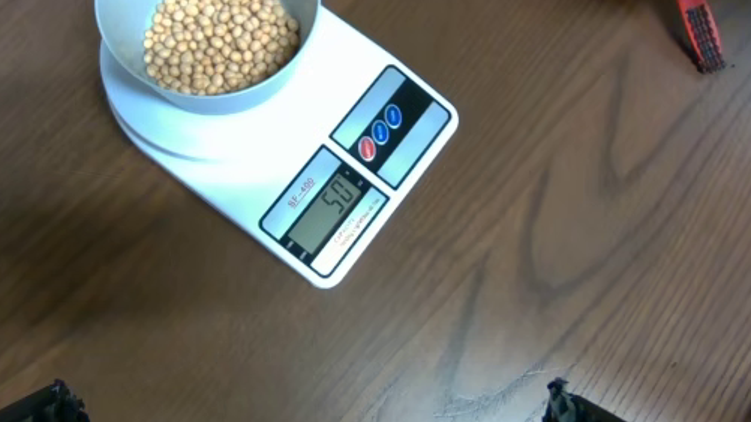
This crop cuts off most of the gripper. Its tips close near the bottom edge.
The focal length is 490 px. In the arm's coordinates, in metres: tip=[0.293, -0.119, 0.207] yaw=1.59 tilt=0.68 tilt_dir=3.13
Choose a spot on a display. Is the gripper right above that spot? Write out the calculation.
Display: at (332, 205)
Spot straight below the gripper: (305, 377)
Offset right in the picture ≈ 0.015 m
Offset up in the picture ≈ 0.106 m
Picture right, in the arm's axes = (cos(yaw), sin(yaw)) = (cos(1.59), sin(1.59)) = (-0.019, 1.000)
Picture up, in the arm's axes = (-sin(yaw), cos(yaw)) = (-1.000, -0.019)
Move = offset right × picture right + offset up × picture up = 0.015 × (-0.019, 1.000) + 0.106 × (-1.000, -0.019) = (-0.106, 0.013) m
Target = tip + move = (0.293, -0.119) + (-0.106, 0.013) = (0.187, -0.106) m
Length of the move = √((-0.106)² + 0.013²) = 0.107 m
Lined up (within 0.02 m)? 0.107 ≥ 0.02, so no
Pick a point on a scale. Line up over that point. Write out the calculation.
Scale: at (305, 165)
Spot straight below the gripper: (305, 377)
Offset right in the picture ≈ -0.002 m
Offset up in the picture ≈ 0.131 m
Picture right, in the arm's axes = (cos(yaw), sin(yaw)) = (cos(1.59), sin(1.59)) = (-0.019, 1.000)
Picture up, in the arm's axes = (-sin(yaw), cos(yaw)) = (-1.000, -0.019)
Move = offset right × picture right + offset up × picture up = -0.002 × (-0.019, 1.000) + 0.131 × (-1.000, -0.019) = (-0.131, -0.004) m
Target = tip + move = (0.293, -0.119) + (-0.131, -0.004) = (0.162, -0.123) m
Length of the move = √((-0.131)² + (-0.004)²) = 0.131 m
Lined up before the move (within 0.02 m)? 0.131 ≥ 0.02, so no
